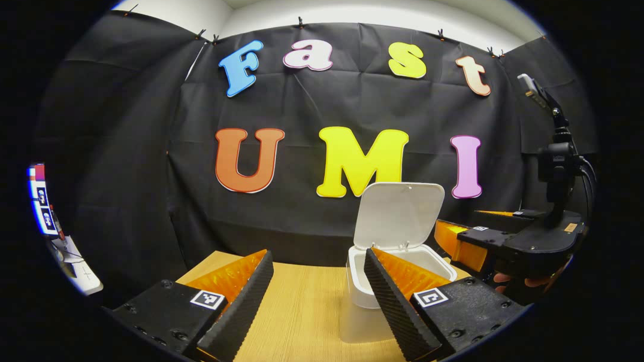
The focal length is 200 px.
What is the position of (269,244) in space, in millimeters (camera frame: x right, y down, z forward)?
(-197, 275, 666)

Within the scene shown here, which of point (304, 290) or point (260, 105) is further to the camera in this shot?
point (260, 105)

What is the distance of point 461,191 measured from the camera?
623mm

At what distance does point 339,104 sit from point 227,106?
1.462ft

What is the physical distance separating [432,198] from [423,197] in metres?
0.03

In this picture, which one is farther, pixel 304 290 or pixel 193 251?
pixel 193 251

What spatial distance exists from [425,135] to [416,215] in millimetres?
442

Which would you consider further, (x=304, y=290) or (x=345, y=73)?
(x=345, y=73)

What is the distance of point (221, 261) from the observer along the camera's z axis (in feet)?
1.94

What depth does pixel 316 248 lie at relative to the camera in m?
0.67

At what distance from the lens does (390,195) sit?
352mm

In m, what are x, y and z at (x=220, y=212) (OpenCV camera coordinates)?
(-0.389, 0.144, 0.651)

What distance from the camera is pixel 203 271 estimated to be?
0.49 meters

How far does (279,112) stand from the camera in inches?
25.64

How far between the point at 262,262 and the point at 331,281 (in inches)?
22.64

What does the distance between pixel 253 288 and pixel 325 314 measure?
0.48m

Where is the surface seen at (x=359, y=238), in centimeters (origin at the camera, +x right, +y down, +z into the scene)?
(7.7, 13.8, 37.8)

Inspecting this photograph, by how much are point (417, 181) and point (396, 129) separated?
0.767 ft

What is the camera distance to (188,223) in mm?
627

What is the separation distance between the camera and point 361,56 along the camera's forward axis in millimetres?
632

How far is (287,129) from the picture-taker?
0.65 m
